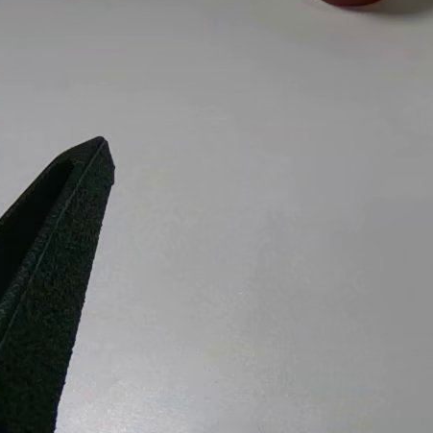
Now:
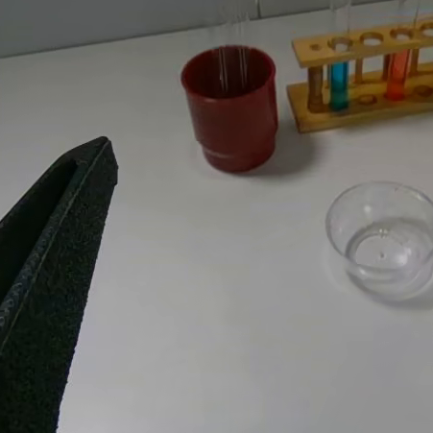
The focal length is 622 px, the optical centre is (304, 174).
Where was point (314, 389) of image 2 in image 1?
[414, 238]
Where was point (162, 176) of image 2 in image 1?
[261, 0]
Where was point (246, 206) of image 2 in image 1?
[354, 39]
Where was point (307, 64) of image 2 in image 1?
out of view
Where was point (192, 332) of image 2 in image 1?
[274, 159]
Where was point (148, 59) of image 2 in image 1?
out of view
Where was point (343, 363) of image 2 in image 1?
out of view
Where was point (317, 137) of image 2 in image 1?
out of view
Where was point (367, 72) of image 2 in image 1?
out of view
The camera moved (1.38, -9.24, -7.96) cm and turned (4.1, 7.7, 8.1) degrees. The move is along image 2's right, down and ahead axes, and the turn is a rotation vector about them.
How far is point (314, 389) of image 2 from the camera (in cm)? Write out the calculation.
Match in image 1: (414, 238)
Lens distortion: small
Corrected for the turn = (414, 238) rotated by (-4.1, -7.7, -8.1) degrees = (341, 272)
Disparity in y = 272 − 389 = -117 px
Pixels from centre = 272 − 174 = 98 px
Depth = (focal length × move down − pixels from centre × move ahead) ÷ disparity = (622 × (-9.24) − 98 × (-7.96)) ÷ (-117) = (-5747.28 − (-780.08)) ÷ (-117) = -4967.2 ÷ (-117) = 42.5 cm
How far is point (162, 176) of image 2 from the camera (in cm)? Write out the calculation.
Match in image 1: (261, 0)
Lens distortion: small
Corrected for the turn = (261, 0) rotated by (-4.1, -7.7, -8.1) degrees = (156, 58)
Disparity in y = 58 − 176 = -118 px
Pixels from centre = 58 − 174 = -116 px
Depth = (focal length × move down − pixels from centre × move ahead) ÷ disparity = (622 × (-9.24) − (-116) × (-7.96)) ÷ (-118) = (-5747.28 − 923.36) ÷ (-118) = -6670.64 ÷ (-118) = 56.5 cm
